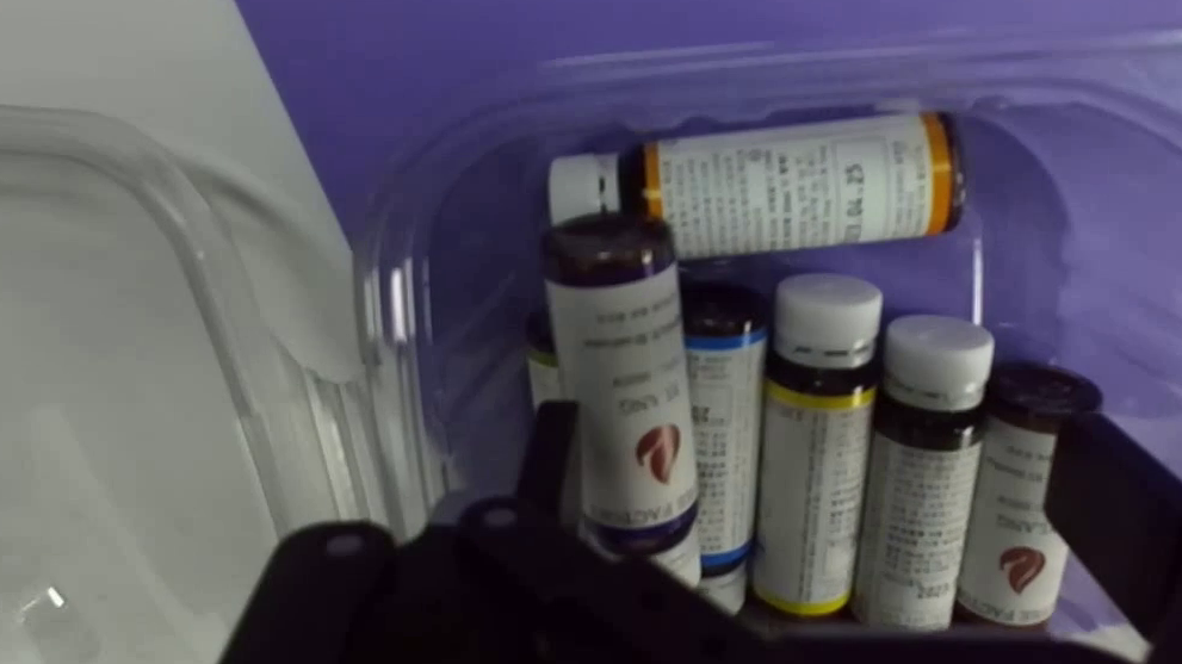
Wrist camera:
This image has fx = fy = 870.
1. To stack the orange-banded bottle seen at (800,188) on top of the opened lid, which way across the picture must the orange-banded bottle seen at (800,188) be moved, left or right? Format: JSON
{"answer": "left"}
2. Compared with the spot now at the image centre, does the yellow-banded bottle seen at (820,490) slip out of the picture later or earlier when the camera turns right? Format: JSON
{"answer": "later"}
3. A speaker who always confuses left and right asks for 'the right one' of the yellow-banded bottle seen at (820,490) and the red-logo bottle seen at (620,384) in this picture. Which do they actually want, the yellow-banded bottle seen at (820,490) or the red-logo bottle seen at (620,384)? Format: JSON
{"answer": "the red-logo bottle"}
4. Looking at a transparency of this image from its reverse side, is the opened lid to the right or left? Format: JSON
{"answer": "right"}
